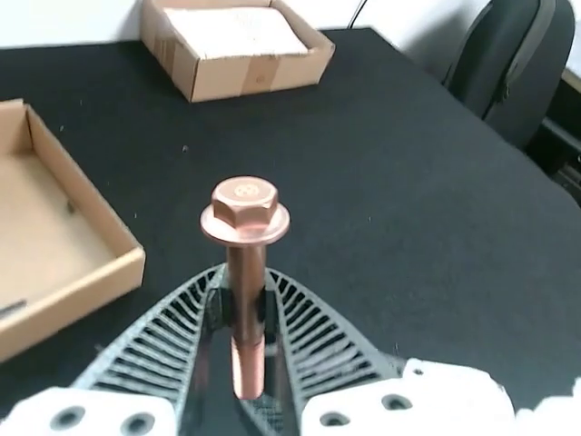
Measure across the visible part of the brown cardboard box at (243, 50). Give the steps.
True size ≈ 22.8 cm
Edges: (151, 50), (333, 50)
Apparent size = 333 - 151 = 182 px
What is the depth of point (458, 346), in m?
0.35
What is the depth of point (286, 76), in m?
0.52
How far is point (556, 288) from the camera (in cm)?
45.8
